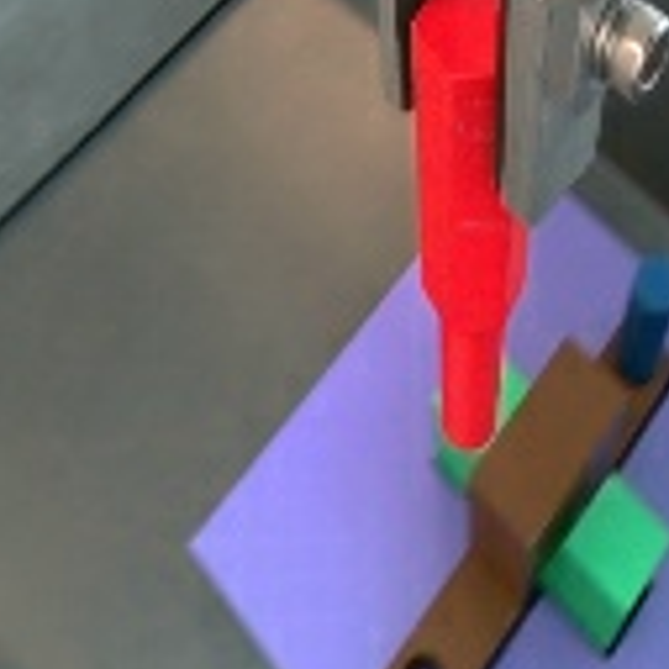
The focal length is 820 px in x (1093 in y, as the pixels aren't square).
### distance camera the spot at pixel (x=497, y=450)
30.2cm

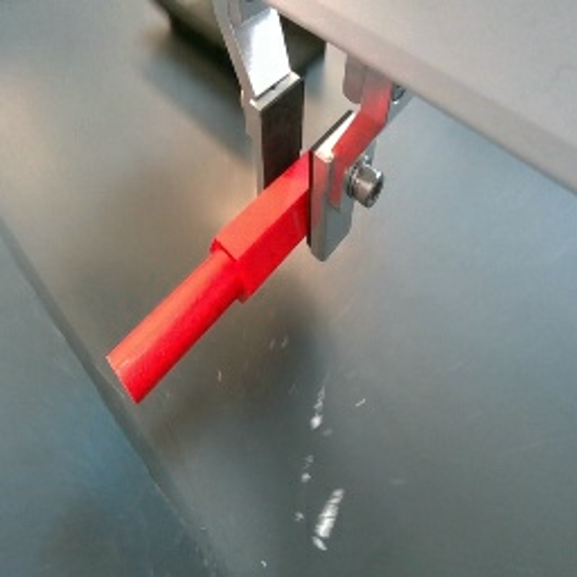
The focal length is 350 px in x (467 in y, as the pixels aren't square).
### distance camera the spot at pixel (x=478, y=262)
18.7cm

